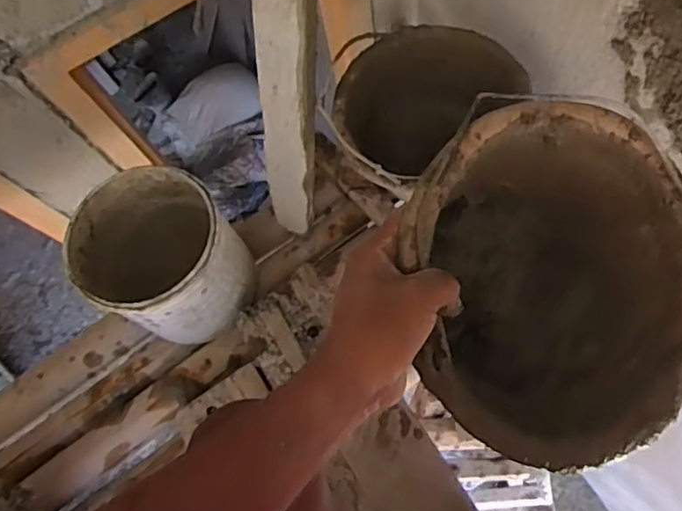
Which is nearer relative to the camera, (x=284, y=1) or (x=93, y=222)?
(x=284, y=1)

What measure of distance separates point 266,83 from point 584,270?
15.92 inches

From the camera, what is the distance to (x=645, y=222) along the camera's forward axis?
479mm

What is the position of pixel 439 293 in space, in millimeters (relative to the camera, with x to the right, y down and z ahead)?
(60, 22, 359)

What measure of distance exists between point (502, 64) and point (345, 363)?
0.63 m

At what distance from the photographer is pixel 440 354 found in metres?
0.38

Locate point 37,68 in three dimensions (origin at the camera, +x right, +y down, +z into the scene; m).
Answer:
(-0.387, -0.241, 0.806)

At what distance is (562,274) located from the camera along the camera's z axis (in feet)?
1.81

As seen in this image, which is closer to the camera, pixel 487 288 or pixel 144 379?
pixel 487 288

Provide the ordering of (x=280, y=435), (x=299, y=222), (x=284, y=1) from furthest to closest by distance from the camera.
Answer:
(x=299, y=222)
(x=284, y=1)
(x=280, y=435)

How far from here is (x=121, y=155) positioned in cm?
102.1

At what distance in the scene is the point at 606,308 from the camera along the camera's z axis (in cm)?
51.3

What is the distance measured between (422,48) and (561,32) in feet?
0.61

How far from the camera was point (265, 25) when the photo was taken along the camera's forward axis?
2.102 feet

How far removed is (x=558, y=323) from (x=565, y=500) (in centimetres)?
213.8

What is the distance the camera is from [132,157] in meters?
1.03

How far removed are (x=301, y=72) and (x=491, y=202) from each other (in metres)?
0.26

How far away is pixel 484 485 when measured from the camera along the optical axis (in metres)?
1.53

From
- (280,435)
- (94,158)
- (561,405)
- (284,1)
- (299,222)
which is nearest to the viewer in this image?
(280,435)

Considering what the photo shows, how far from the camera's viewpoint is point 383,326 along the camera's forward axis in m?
0.34

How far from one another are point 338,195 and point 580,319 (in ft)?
1.66

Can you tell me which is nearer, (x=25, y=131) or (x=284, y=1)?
(x=284, y=1)

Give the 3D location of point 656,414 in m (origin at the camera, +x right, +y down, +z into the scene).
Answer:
(0.231, 0.116, 0.429)
